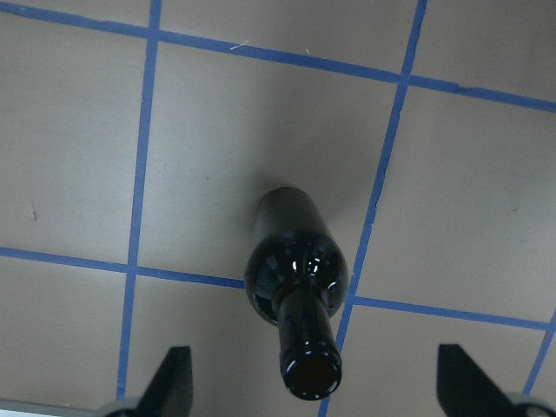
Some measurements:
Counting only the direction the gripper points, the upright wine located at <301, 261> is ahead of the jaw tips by 0.098 metres.
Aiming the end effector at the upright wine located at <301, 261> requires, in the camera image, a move up.
